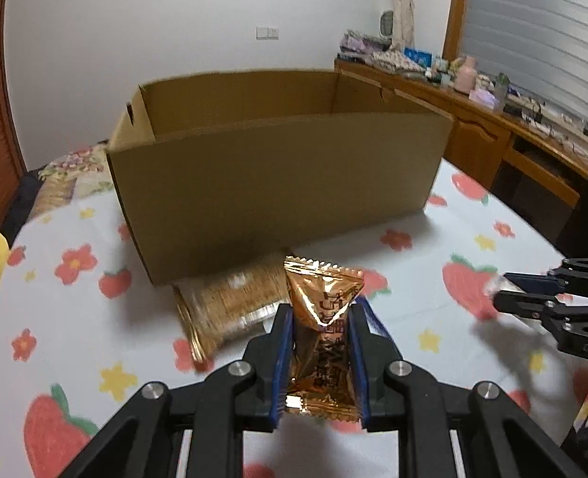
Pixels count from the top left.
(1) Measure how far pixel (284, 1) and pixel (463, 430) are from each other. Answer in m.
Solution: 2.26 metres
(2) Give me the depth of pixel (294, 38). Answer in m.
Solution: 1.76 metres
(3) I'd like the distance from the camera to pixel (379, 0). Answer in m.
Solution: 1.71 metres
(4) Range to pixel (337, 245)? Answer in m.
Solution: 0.27 metres
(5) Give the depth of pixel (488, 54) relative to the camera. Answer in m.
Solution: 1.24 metres
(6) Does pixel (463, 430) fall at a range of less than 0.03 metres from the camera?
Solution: no
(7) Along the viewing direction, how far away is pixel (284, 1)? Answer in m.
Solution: 1.53 metres
